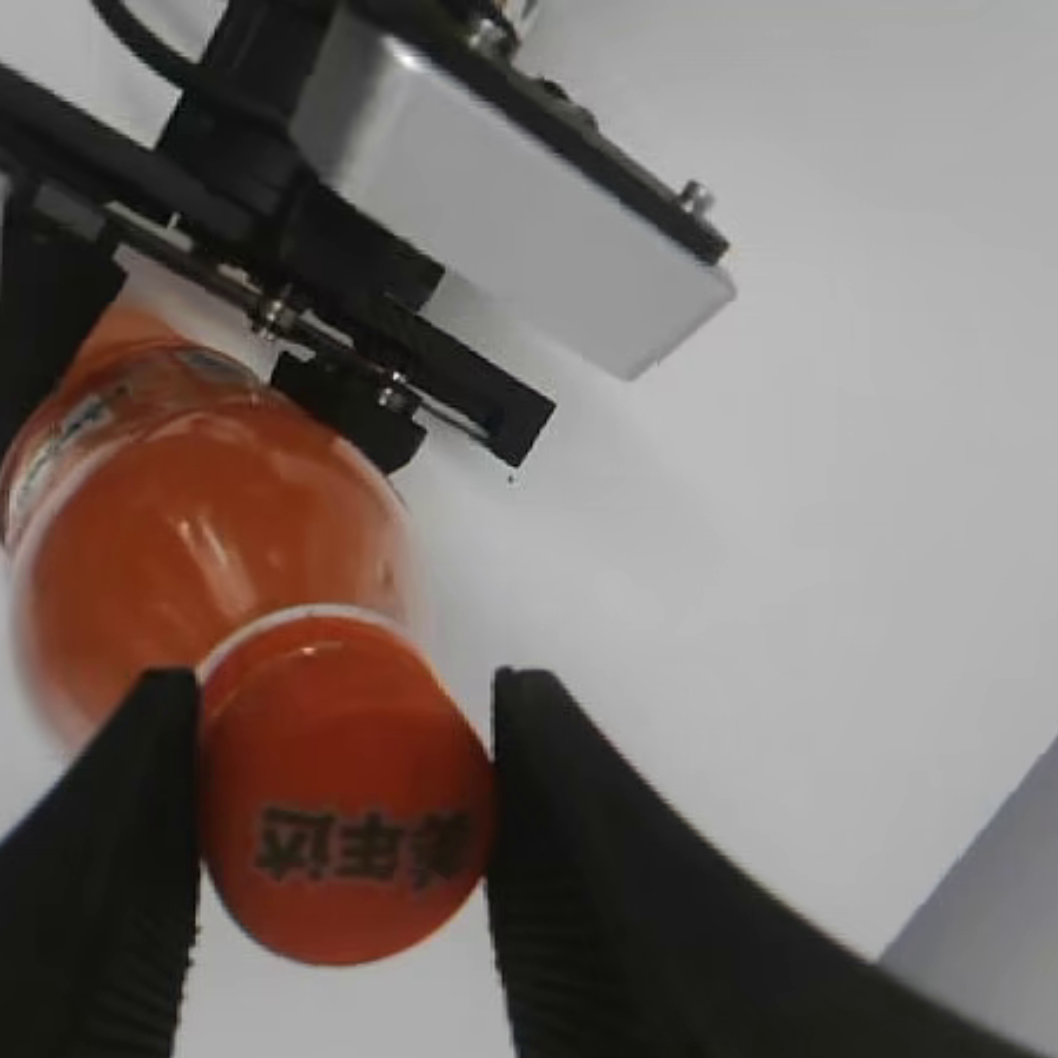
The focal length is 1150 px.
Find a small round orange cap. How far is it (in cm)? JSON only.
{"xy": [342, 771], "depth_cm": 10.5}
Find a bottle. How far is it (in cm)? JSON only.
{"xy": [184, 524], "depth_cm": 15.1}
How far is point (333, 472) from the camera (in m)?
0.164
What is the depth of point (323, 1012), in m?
0.398
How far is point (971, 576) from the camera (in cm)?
44.8
